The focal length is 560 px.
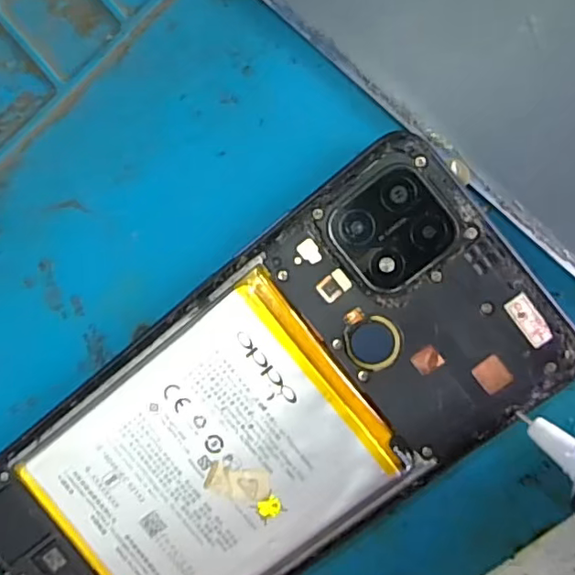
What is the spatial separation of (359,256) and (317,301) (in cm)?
1.6

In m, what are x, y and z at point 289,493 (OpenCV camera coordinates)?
(0.001, 0.052, 0.146)

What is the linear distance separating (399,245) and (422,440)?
0.05 metres

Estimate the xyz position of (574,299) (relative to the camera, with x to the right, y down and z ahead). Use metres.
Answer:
(0.071, 0.003, 0.135)

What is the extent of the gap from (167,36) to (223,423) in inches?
3.91

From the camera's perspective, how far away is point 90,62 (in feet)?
0.48

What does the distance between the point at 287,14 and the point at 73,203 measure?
2.91 inches

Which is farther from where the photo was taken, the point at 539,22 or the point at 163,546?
the point at 163,546

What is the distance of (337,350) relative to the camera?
0.14 metres

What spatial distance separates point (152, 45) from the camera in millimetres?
142

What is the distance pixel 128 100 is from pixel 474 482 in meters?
0.13

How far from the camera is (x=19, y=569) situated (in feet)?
0.53

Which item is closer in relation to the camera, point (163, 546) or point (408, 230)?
point (408, 230)

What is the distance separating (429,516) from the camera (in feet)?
0.49

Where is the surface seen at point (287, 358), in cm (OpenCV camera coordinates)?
(0.0, 1.8, 14.2)

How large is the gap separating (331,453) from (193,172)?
8.0 cm

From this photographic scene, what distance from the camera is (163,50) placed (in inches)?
5.59

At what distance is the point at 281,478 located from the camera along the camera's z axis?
14.6 cm

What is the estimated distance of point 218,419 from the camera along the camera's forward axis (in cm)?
14.7

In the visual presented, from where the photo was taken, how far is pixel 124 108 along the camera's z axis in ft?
0.48

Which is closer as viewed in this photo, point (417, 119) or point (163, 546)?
point (417, 119)
